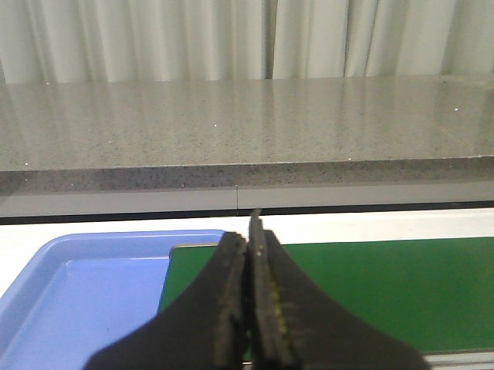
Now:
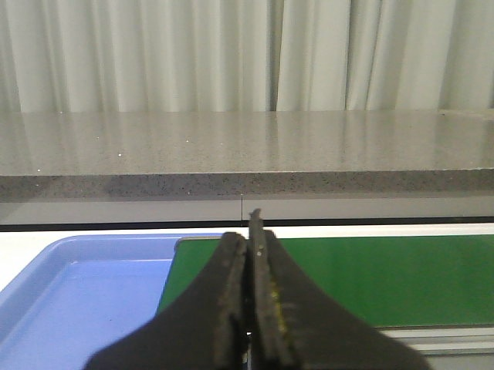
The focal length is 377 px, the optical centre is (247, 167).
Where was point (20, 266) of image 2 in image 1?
[15, 267]
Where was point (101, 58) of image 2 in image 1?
[85, 25]
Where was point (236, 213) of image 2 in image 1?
[231, 202]
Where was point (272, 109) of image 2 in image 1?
[267, 77]
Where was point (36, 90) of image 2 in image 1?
[19, 61]
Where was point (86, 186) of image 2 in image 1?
[77, 181]
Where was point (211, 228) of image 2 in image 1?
[207, 218]
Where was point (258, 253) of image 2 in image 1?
on the gripper
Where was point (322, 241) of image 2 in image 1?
[318, 247]
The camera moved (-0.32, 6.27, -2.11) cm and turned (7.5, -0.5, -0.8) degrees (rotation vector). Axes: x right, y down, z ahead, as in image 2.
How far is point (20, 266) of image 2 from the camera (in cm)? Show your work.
In image 1: (15, 267)
Lens distortion: small
Corrected for the turn = (15, 267) rotated by (-7.5, 0.5, 0.8) degrees = (8, 318)
Disparity in y = 318 − 266 = 52 px
Pixels from centre = 318 − 167 = 151 px
Depth = (focal length × move down − pixels from centre × move ahead) / disparity = (377 × 6.27 − 151 × (-2.11)) / 52 = (2363.79 − (-318.61)) / 52 = 2682.4 / 52 = 51.6 cm
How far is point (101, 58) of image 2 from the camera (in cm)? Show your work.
In image 1: (85, 25)
Lens distortion: small
Corrected for the turn = (85, 25) rotated by (-7.5, 0.5, 0.8) degrees = (97, 77)
Disparity in y = 77 − 58 = 19 px
Pixels from centre = 77 − 167 = -90 px
Depth = (focal length × move down − pixels from centre × move ahead) / disparity = (377 × 6.27 − (-90) × (-2.11)) / 19 = (2363.79 − 189.9) / 19 = 2173.89 / 19 = 114.4 cm
